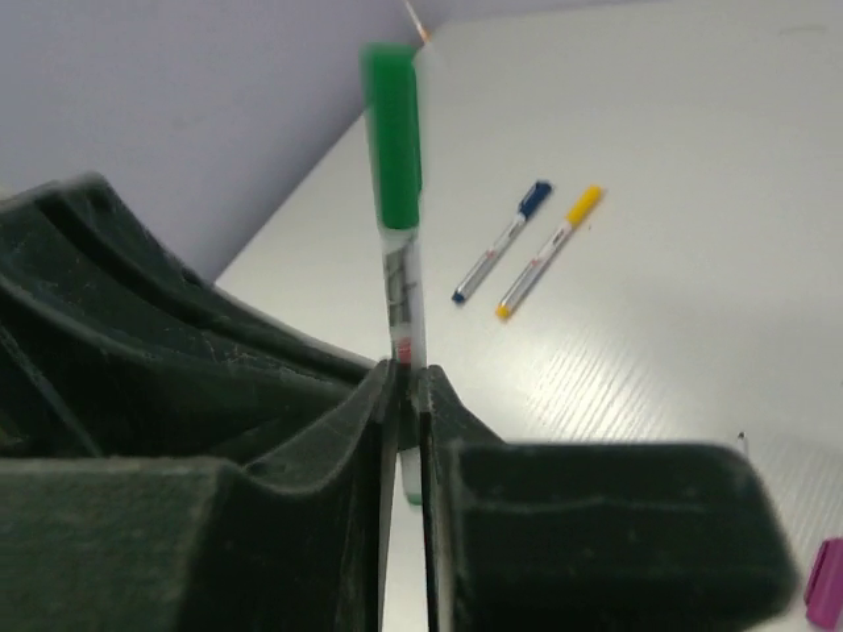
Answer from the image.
If the gripper drifted off the yellow-capped pen at column 577, row 213 and ended up over the stubby green plastic cap at column 387, row 71, which way did it drift, right or left?

left

Numbering them 1 and 2 from the right in this photo, which gets number 1, the stubby green plastic cap at column 387, row 71 or the blue-capped pen at column 540, row 191?

the blue-capped pen

If this image were projected onto a see-through screen, is the yellow-capped pen at column 577, row 213 on the left or right for viewers behind the screen?

left

